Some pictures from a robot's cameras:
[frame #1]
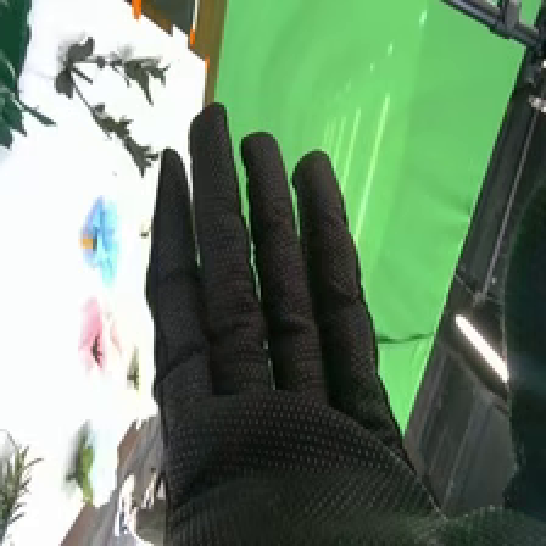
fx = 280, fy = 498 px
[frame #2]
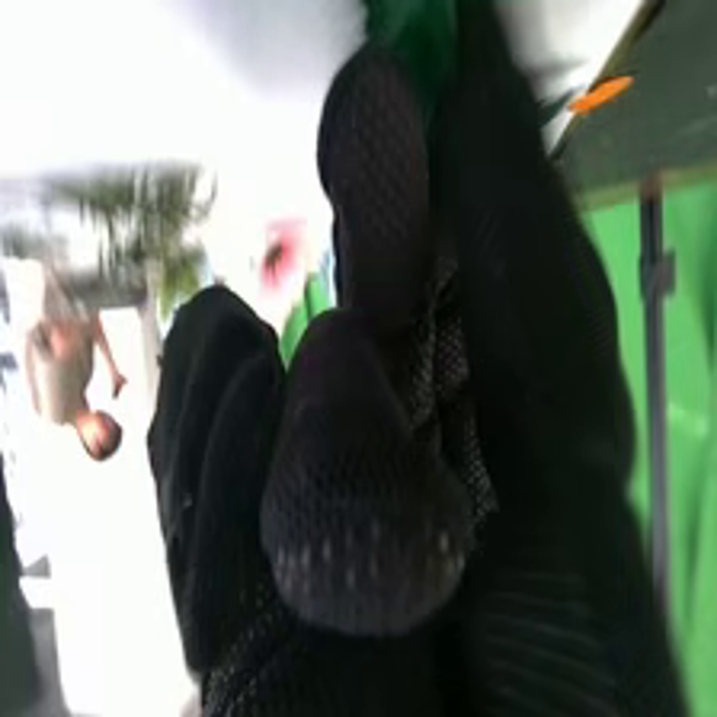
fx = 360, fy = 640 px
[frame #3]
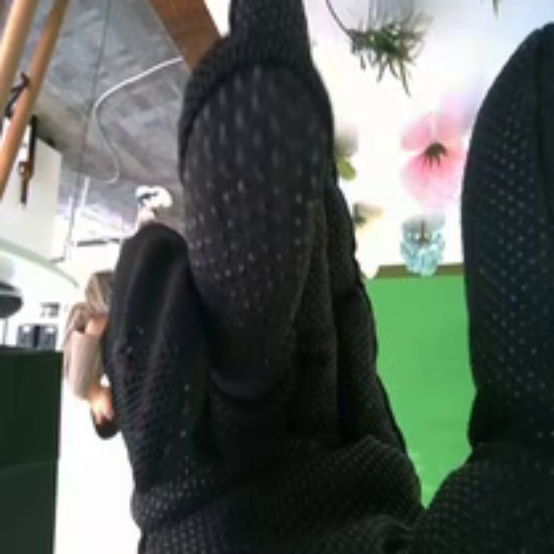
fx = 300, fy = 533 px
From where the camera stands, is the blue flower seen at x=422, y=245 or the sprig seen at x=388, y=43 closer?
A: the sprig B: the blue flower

A: the sprig

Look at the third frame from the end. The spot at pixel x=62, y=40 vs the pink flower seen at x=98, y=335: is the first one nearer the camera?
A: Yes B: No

A: Yes

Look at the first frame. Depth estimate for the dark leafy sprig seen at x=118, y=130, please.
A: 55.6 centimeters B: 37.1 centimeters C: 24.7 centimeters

C: 24.7 centimeters

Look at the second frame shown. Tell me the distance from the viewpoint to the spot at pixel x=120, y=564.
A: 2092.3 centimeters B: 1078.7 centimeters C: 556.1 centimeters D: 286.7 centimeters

D: 286.7 centimeters

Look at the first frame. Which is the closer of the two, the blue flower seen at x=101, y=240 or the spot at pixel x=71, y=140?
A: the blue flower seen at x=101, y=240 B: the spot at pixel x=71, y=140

B: the spot at pixel x=71, y=140

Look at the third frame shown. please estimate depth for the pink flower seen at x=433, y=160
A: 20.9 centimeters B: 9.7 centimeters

A: 20.9 centimeters

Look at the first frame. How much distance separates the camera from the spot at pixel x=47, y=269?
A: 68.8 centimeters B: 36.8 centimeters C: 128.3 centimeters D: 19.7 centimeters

D: 19.7 centimeters

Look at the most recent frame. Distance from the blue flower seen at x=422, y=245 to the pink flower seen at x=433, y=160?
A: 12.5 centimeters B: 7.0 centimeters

A: 12.5 centimeters

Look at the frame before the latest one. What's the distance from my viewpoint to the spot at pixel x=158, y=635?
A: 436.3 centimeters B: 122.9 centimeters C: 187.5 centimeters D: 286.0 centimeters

D: 286.0 centimeters

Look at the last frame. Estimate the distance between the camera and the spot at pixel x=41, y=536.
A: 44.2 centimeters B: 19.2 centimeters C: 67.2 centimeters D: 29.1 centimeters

C: 67.2 centimeters

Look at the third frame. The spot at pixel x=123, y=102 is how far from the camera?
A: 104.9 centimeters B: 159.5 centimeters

B: 159.5 centimeters

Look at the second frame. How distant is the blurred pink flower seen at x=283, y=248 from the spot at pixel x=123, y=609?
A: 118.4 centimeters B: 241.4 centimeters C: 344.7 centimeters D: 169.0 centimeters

C: 344.7 centimeters

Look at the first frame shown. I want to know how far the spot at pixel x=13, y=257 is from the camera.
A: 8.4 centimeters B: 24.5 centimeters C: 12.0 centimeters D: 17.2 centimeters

D: 17.2 centimeters

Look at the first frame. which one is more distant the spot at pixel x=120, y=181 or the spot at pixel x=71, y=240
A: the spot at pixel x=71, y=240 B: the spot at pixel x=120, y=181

B: the spot at pixel x=120, y=181

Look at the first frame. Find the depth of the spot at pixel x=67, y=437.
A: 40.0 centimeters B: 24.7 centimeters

B: 24.7 centimeters

